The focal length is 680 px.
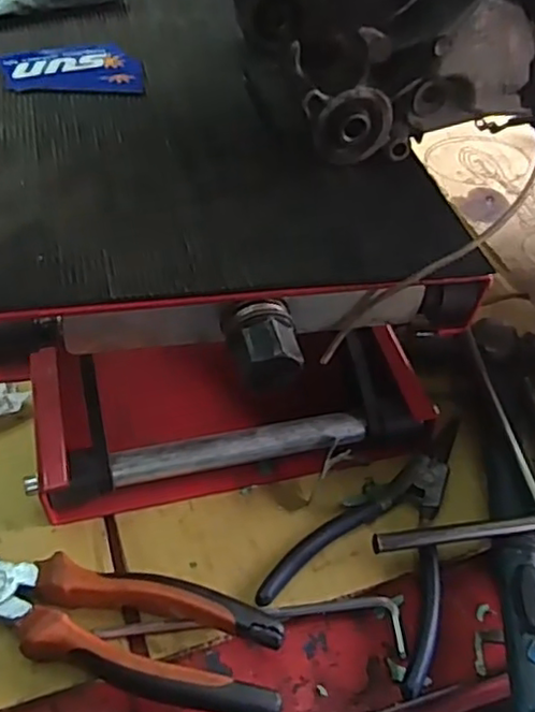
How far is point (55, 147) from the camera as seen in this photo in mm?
340

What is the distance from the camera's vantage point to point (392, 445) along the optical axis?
0.42m

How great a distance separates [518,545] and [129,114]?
313mm

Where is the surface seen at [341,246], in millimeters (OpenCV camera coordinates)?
(34, -51, 317)

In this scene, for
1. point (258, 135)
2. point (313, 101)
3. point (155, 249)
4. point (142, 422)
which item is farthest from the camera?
point (142, 422)

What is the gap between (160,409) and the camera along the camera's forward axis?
0.41m

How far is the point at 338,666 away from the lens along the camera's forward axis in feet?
1.12

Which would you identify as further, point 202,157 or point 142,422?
point 142,422

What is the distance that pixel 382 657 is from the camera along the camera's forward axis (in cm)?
34.4

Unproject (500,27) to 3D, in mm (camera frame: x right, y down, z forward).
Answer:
(108, -153, 321)

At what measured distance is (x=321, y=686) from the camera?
0.33m

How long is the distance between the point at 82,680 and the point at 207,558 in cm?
8.6

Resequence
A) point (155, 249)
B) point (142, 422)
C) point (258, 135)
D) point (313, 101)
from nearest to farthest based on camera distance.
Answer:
1. point (155, 249)
2. point (313, 101)
3. point (258, 135)
4. point (142, 422)

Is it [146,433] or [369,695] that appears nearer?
[369,695]

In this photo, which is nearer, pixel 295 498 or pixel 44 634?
pixel 44 634

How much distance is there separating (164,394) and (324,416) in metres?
0.10

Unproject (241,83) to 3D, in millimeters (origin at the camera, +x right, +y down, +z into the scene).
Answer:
(-16, -162, 409)

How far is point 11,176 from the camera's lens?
1.038 feet

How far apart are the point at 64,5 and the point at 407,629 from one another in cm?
42.5

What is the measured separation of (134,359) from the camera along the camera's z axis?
16.12 inches

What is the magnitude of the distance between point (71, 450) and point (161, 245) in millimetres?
139

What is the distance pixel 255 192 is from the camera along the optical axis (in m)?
0.33

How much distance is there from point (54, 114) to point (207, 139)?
8.1cm
